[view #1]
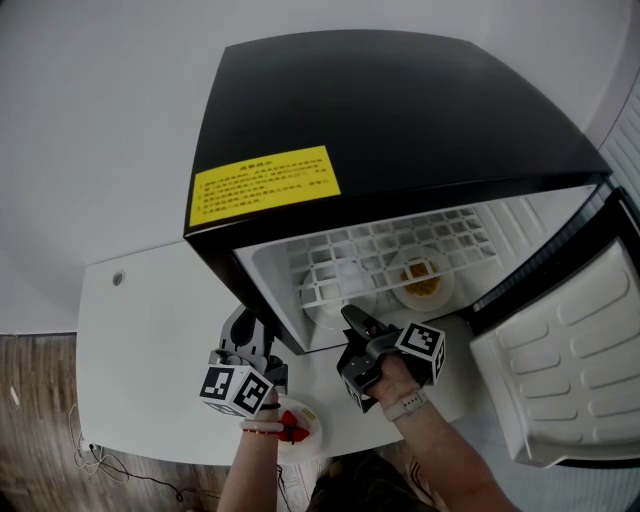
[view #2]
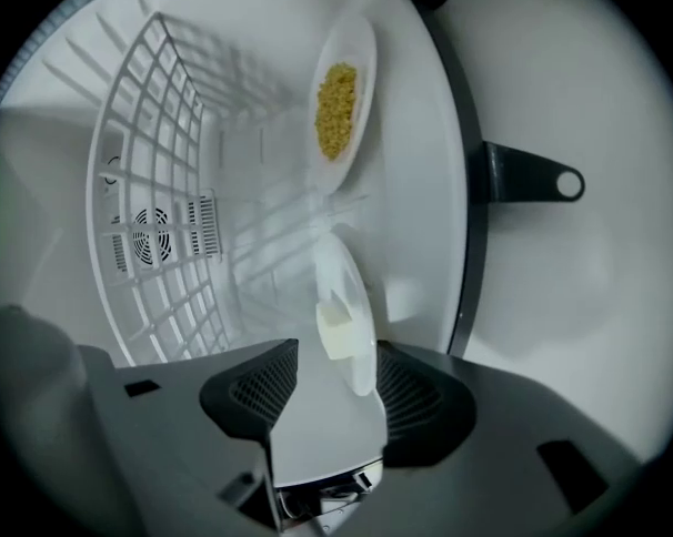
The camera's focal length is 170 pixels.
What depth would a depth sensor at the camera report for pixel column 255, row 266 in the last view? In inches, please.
9.0 in

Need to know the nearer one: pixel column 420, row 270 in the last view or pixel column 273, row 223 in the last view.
pixel column 420, row 270 in the last view

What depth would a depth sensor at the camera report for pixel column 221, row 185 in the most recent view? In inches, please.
7.4 in

